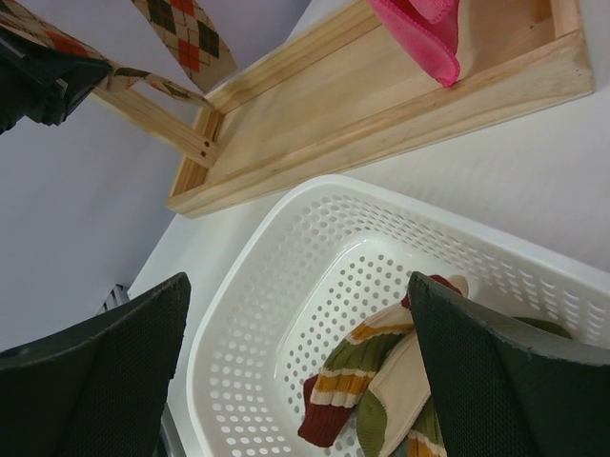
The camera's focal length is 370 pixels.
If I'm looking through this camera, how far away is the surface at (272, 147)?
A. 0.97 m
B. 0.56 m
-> B
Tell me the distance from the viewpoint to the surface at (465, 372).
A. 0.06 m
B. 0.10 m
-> B
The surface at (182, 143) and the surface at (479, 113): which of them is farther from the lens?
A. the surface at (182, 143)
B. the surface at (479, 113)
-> A
